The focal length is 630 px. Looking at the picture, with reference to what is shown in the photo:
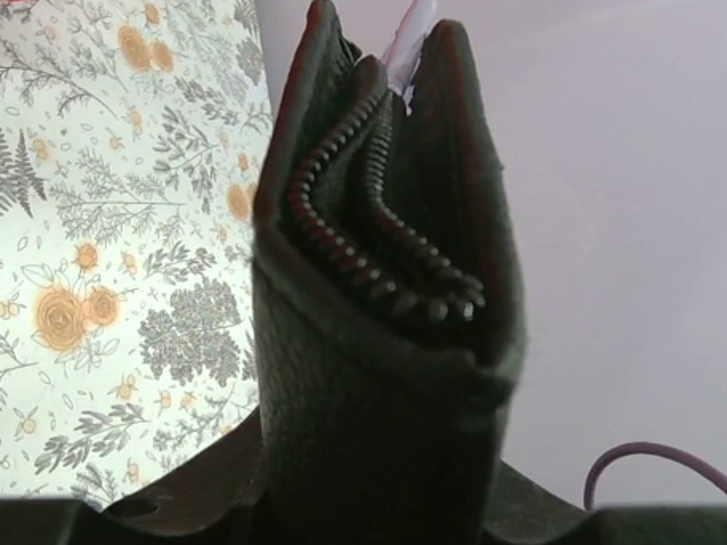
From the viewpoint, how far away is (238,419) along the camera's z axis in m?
0.61

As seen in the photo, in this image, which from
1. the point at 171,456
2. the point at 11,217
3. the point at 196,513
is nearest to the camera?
the point at 196,513

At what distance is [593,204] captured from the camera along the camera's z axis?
27.34 inches

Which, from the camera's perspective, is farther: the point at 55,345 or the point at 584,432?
the point at 584,432

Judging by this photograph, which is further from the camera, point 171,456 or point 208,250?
point 208,250

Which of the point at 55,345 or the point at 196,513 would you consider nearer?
the point at 196,513

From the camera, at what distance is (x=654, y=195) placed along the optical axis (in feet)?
2.20

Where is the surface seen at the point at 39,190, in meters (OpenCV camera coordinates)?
(-0.226, -0.057, 0.437)

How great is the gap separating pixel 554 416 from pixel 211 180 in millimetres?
460

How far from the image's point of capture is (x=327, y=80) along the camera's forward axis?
0.09 metres

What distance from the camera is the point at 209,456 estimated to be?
0.305 feet

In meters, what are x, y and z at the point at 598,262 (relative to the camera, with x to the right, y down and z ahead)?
(0.260, -0.011, 0.692)

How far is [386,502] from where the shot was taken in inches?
2.45

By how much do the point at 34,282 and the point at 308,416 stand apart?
1.367ft

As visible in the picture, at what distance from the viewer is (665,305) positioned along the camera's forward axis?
666 millimetres

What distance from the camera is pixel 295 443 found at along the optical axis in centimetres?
6.7

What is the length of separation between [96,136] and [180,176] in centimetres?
10.3

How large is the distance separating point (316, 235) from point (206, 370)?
21.31 inches

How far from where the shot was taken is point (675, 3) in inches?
26.20

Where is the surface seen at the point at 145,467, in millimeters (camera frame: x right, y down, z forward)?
(-172, 154, 481)

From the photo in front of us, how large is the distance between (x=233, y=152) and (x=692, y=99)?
0.48 meters

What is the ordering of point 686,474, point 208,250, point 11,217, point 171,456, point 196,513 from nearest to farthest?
1. point 196,513
2. point 11,217
3. point 171,456
4. point 208,250
5. point 686,474

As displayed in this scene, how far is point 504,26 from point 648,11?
15.1cm
